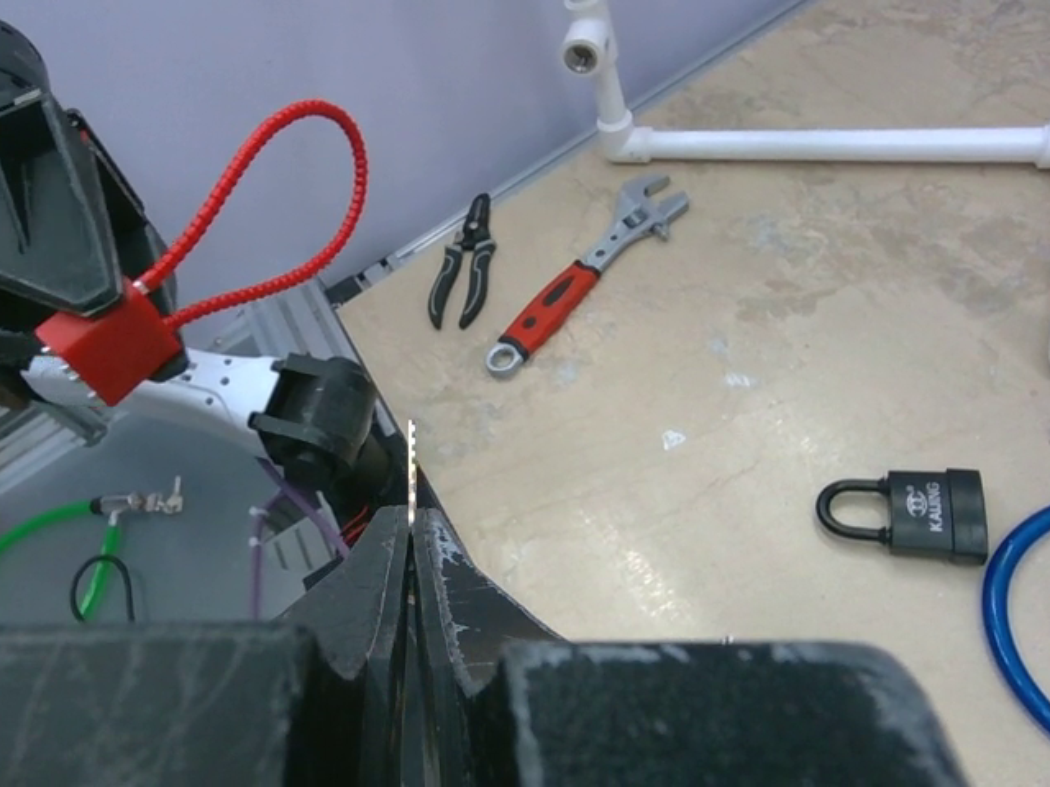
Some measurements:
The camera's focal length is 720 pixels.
more remote of the black padlock and the red-handled wrench:
The red-handled wrench.
width (the black padlock):
0.053 meters.
